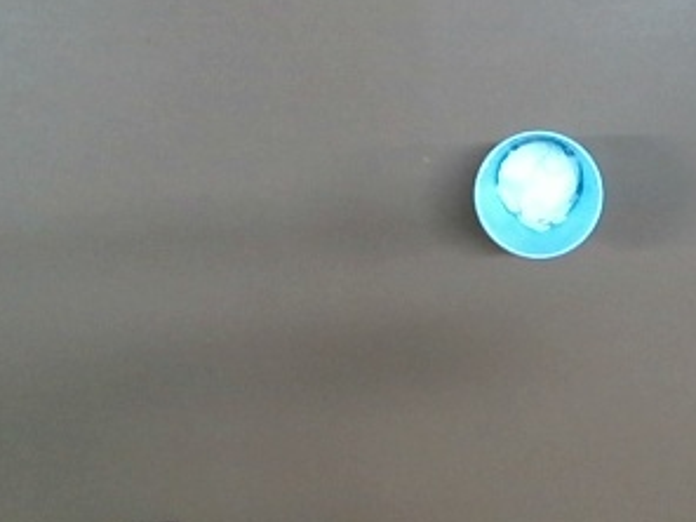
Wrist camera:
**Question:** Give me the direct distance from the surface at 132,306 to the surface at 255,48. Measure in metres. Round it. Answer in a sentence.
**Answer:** I get 0.21 metres.

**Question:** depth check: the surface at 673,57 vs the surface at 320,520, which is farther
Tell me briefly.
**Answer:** The surface at 320,520, by depth.

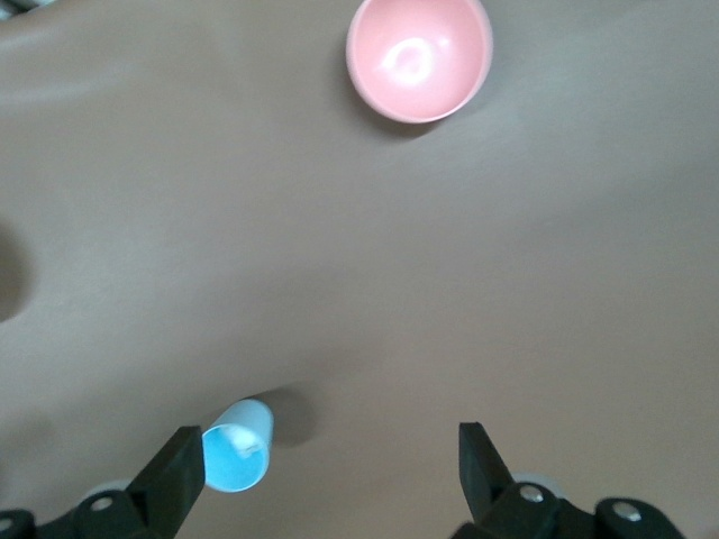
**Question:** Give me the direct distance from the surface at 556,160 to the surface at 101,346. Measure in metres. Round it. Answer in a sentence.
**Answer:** I get 0.57 metres.

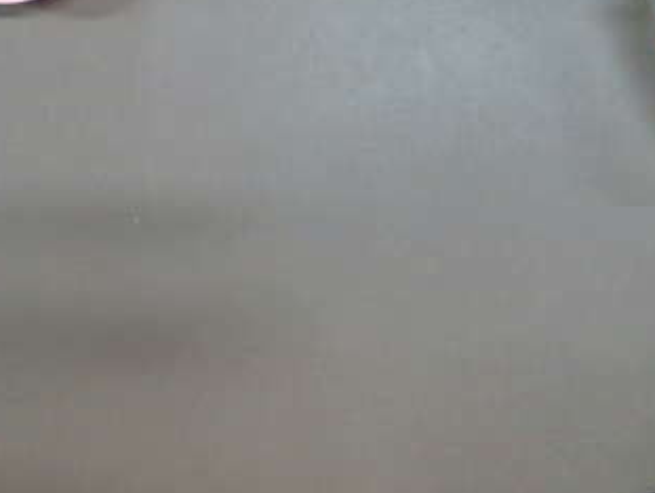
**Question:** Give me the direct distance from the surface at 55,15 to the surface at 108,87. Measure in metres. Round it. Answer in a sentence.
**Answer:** I get 0.06 metres.

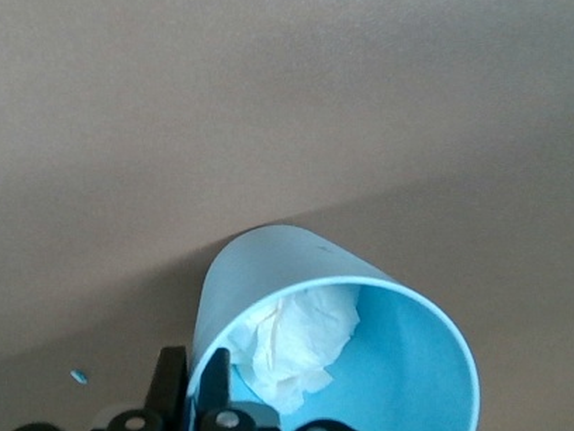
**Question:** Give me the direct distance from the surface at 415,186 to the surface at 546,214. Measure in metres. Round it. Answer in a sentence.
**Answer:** I get 0.06 metres.

